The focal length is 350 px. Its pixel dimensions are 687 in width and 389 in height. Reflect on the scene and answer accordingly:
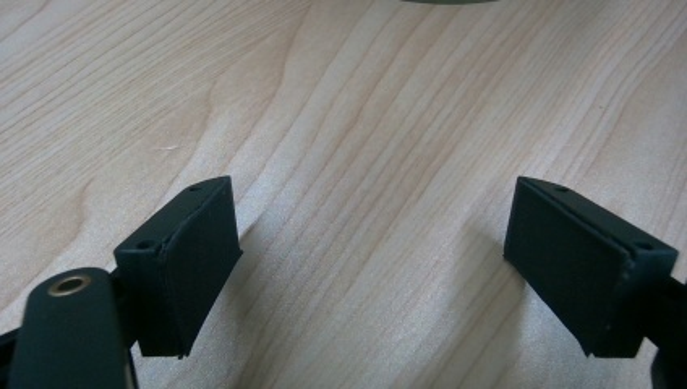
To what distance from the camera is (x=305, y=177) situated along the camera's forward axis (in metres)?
0.112

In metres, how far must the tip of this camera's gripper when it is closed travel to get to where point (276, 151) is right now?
0.039

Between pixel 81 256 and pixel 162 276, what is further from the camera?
pixel 81 256

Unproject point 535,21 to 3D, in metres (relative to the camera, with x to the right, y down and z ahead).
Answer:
(0.079, -0.071, 0.144)

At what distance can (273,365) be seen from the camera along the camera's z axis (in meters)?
0.089

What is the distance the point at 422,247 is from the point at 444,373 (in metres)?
0.033

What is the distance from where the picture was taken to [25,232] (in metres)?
0.104

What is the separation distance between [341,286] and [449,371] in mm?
35

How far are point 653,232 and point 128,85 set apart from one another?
18.1 centimetres

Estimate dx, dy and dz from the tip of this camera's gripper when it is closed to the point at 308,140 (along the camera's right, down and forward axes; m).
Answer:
(-0.021, -0.026, 0.005)

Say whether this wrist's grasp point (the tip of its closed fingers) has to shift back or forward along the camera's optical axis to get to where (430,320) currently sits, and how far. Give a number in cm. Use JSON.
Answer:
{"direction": "back", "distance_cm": 2.0}

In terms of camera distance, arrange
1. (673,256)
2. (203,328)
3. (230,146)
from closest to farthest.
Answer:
(673,256) < (203,328) < (230,146)

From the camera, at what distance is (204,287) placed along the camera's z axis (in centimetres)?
7.4

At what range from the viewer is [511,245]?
0.322 feet

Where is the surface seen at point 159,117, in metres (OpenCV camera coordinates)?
(-0.065, -0.027, 0.123)

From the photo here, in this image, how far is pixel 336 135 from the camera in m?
0.119

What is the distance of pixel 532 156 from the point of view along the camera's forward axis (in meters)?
0.116

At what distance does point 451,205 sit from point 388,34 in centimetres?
7.6

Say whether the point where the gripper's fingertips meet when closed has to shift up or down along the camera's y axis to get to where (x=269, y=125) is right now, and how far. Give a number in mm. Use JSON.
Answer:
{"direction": "up", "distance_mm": 31}

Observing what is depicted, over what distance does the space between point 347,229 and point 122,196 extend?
71 millimetres

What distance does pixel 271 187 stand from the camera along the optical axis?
111mm

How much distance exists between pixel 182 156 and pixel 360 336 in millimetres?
80

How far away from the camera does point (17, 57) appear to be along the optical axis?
135 millimetres

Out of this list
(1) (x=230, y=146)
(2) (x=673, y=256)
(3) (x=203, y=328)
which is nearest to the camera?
(2) (x=673, y=256)

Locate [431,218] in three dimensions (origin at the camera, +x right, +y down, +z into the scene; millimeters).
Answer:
(27, 7, 106)

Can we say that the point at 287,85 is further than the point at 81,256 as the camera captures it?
Yes
